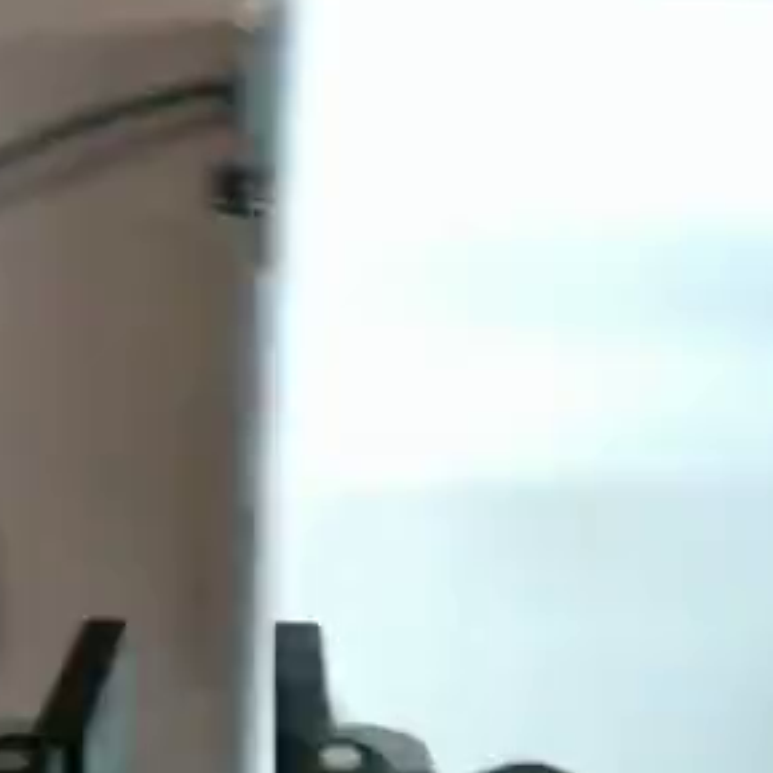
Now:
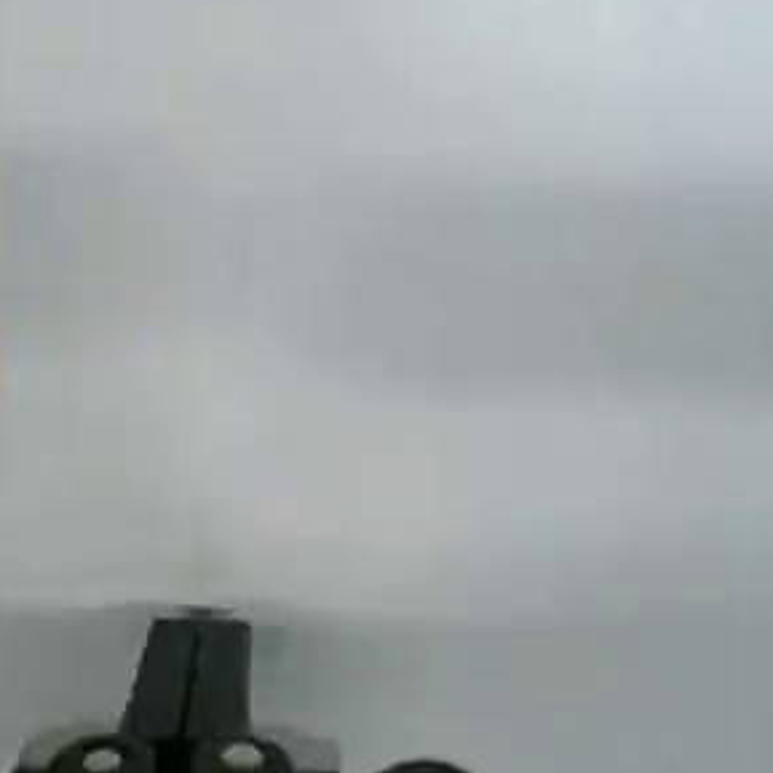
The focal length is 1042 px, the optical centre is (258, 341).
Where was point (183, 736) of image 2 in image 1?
on the gripper
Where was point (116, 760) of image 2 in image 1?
on the gripper
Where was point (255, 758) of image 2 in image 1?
on the gripper
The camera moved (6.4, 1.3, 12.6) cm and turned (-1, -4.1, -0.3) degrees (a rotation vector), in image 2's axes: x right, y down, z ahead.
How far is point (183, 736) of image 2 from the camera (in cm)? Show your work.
In image 1: it moves with the camera, so can't triangulate
Depth by eye ~ 11.9 cm
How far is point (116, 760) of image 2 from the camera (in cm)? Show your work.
In image 1: it moves with the camera, so can't triangulate
Depth by eye ~ 10.8 cm
